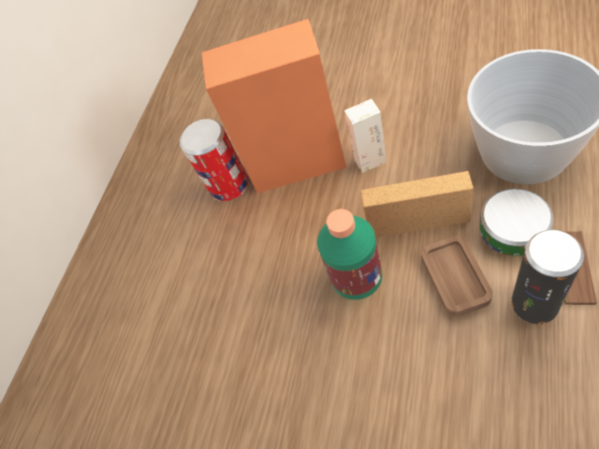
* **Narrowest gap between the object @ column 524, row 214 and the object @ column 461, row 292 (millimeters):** 25 millimetres
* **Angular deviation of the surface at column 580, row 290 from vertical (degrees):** 90°
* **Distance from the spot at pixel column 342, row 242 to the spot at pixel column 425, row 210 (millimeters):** 145 millimetres
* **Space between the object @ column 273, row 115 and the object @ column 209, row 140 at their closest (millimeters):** 10 millimetres
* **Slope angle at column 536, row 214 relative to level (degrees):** 0°
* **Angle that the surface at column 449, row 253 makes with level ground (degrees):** 0°
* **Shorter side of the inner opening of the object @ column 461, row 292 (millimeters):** 44 millimetres
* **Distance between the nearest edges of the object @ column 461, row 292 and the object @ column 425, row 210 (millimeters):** 26 millimetres
